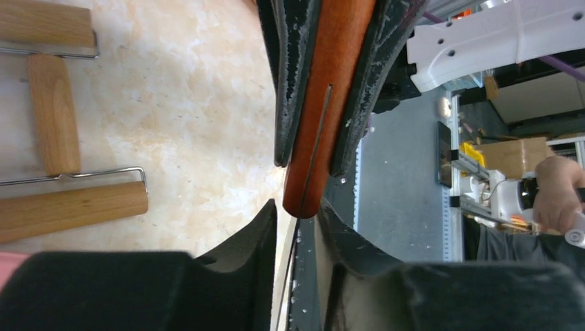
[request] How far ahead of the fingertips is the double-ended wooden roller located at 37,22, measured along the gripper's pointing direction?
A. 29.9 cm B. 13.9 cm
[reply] B
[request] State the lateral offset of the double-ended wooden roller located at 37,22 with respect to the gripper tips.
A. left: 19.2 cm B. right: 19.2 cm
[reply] A
